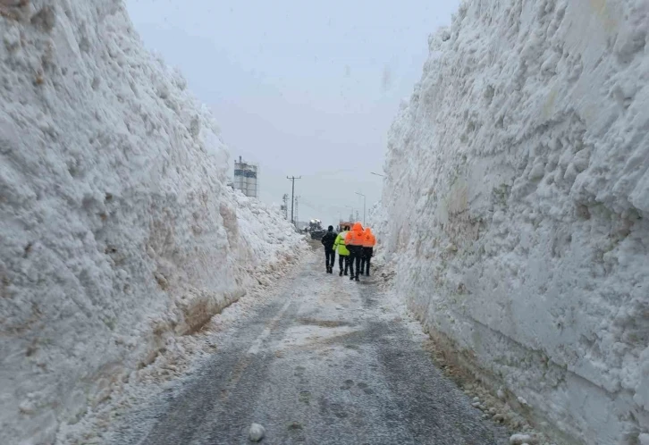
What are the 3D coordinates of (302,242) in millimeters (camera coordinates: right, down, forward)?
(-1363, 1252, 27766)

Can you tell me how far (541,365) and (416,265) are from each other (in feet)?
19.4

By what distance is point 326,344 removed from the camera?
6.91 meters

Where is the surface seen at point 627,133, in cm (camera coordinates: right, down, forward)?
(211, -62, 311)

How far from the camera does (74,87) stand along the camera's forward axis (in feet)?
17.1

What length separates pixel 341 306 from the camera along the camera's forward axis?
10.1 meters

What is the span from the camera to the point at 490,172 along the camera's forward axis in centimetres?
593

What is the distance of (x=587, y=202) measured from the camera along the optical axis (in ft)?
11.6

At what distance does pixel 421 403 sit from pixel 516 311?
55.4 inches

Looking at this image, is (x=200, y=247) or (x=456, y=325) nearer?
(x=456, y=325)

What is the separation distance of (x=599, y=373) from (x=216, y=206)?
8893 mm

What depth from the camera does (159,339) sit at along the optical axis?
5.88 m

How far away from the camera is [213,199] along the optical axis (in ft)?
34.1

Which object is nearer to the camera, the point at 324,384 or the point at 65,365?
the point at 65,365

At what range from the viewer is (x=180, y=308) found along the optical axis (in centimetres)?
678

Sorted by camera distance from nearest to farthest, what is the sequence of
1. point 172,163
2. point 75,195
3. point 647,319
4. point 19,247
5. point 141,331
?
point 647,319, point 19,247, point 75,195, point 141,331, point 172,163

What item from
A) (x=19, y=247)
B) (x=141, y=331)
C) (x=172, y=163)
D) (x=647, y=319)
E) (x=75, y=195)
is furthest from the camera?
(x=172, y=163)

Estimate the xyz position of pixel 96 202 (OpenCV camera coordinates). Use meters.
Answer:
(-2.53, -0.22, 4.97)

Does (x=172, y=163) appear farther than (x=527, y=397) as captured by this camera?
Yes

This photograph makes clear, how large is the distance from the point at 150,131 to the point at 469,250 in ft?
17.7

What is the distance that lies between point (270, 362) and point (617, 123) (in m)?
4.74

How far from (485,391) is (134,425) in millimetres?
3682

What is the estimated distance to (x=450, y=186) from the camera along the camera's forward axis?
795 centimetres
